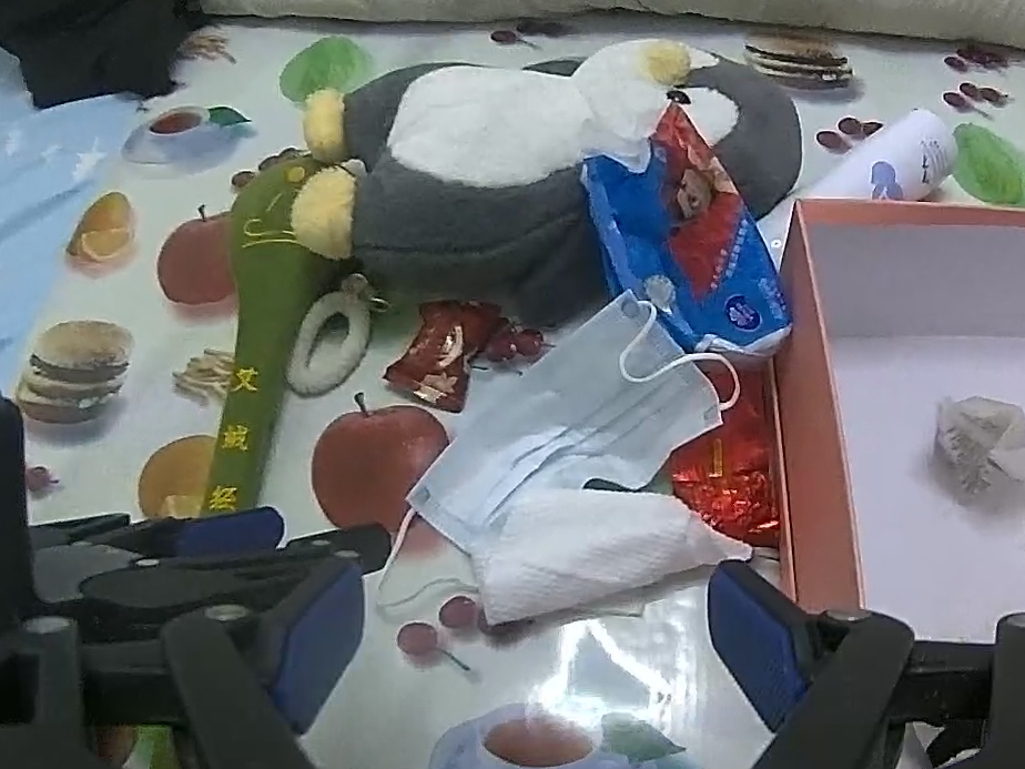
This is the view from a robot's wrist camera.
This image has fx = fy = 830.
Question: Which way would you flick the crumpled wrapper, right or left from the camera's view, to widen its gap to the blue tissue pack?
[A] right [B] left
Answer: A

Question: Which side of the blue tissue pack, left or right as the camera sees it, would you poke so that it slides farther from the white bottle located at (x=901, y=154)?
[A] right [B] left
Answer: A

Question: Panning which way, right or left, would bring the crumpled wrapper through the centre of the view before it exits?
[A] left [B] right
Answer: B

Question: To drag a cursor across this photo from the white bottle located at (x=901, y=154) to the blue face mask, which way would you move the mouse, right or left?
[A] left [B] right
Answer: A

